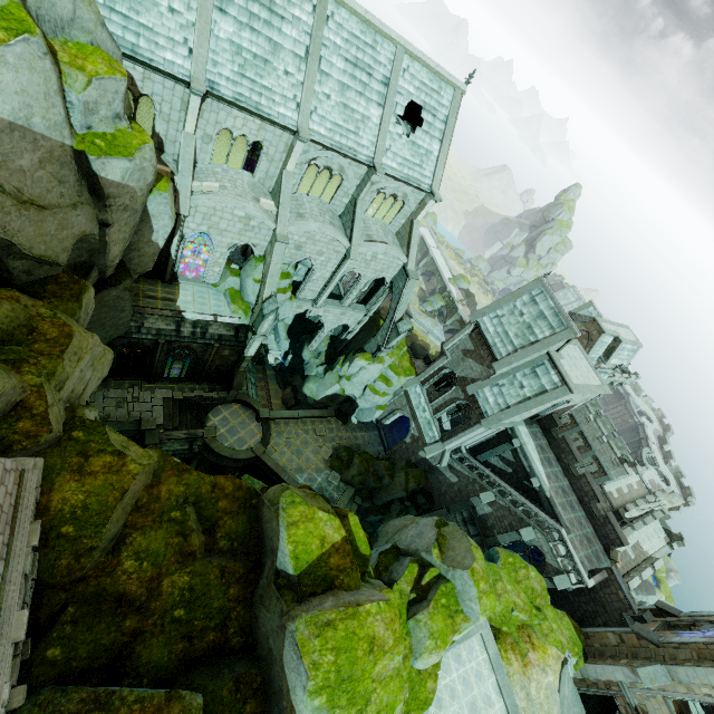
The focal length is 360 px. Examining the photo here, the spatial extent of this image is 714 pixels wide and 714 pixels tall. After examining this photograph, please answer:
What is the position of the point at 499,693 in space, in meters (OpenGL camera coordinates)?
(7.00, -16.56, -17.58)

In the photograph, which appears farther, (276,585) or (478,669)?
(478,669)

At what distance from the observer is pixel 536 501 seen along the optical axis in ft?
94.5

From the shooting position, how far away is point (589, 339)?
43.5 m

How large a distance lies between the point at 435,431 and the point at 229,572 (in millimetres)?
24596

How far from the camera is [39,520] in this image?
9.40 m

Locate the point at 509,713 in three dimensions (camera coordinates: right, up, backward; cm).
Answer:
(734, -1718, -1720)

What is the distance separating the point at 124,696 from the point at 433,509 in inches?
1168

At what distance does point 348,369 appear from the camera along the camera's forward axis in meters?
33.9

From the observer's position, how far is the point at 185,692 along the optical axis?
8.96m

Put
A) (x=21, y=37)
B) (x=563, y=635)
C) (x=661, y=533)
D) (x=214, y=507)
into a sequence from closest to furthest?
(x=21, y=37), (x=214, y=507), (x=563, y=635), (x=661, y=533)

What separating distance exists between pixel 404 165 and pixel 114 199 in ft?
66.3

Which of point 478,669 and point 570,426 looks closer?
point 478,669

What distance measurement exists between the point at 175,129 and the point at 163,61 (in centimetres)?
323

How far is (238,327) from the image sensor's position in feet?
88.0

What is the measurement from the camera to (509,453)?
3094 centimetres

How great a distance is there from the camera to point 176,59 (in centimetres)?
1803

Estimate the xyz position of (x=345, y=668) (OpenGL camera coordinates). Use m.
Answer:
(-0.30, -8.11, -9.29)

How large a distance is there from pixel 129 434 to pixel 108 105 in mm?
21125

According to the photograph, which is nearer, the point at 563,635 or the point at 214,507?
the point at 214,507

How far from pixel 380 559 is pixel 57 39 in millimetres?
23837

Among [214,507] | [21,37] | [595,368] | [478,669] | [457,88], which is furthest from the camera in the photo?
[595,368]

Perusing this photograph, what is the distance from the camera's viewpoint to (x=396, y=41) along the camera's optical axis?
23469 millimetres
